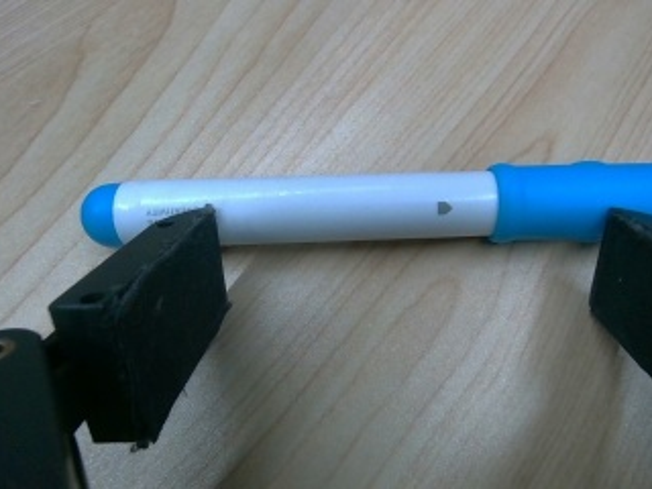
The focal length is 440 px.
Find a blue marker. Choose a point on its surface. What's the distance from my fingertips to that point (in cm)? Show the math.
Where the fingertips would meet: at (416, 252), depth ≈ 11.2 cm
Blue marker: at (512, 202), depth ≈ 9.3 cm
Forward = object depth − fingertip depth = 9.3 − 11.2 = -1.9 cm
Right of the fingertips ≈ 1.9 cm
Down from the fingertips ≈ -1.1 cm
Distance = √(forward² + right² + down²) = √((-1.9)² + 1.9² + (-1.1)²) = 2.9 cm
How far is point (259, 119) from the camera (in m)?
0.119
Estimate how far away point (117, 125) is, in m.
0.118
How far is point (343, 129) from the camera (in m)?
0.118
